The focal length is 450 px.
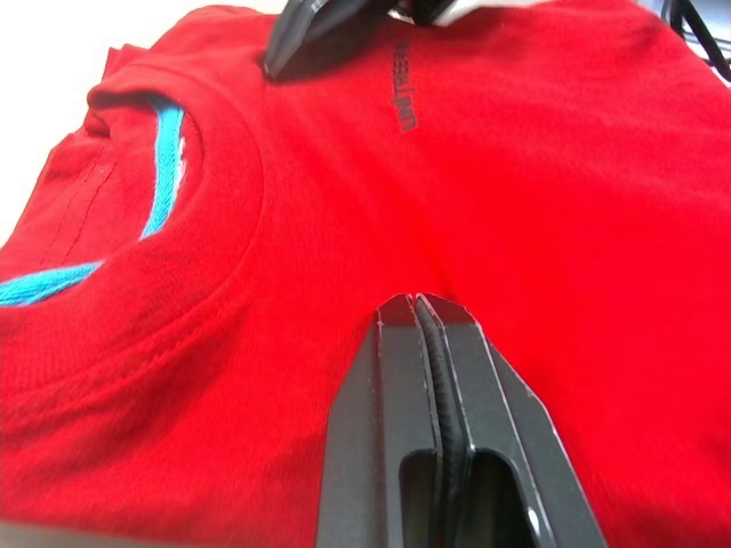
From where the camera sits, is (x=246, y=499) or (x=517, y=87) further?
(x=517, y=87)

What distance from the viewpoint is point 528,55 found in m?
0.15

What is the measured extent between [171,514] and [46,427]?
28 millimetres

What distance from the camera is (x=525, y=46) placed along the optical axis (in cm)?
15.5

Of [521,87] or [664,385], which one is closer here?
[664,385]

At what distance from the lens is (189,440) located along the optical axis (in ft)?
0.27

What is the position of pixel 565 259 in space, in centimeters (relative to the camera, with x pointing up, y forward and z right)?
(0.3, 10.2, 4.5)

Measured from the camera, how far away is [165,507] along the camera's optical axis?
0.07m

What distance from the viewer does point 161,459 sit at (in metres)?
0.08

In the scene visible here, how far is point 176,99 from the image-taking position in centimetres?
13.9

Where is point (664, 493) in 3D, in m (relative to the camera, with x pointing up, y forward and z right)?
(-0.035, 0.070, 0.047)

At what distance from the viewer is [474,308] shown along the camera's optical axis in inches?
3.94

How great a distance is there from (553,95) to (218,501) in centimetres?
14.1

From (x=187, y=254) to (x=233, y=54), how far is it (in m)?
0.10

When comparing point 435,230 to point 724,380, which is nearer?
point 724,380

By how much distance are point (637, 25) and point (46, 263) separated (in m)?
0.20

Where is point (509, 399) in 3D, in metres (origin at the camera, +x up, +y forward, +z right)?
(-0.018, 0.064, 0.021)

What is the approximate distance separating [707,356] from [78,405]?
116 millimetres

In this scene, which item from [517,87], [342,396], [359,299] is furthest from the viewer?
[517,87]

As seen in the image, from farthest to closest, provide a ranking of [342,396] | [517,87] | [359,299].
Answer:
[517,87]
[359,299]
[342,396]

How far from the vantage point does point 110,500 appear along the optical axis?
2.92 inches

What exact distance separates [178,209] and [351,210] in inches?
1.76

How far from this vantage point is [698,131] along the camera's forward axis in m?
0.12
